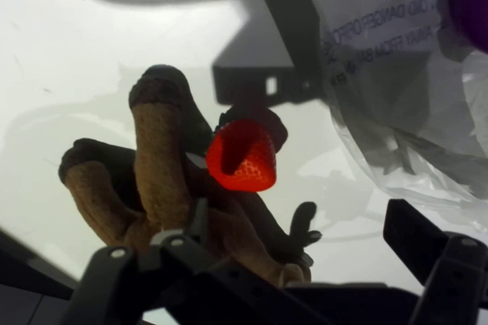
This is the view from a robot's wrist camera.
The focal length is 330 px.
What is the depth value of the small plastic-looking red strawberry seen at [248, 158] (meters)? 0.19 m.
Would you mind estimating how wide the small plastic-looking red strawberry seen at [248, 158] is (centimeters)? 4 cm.
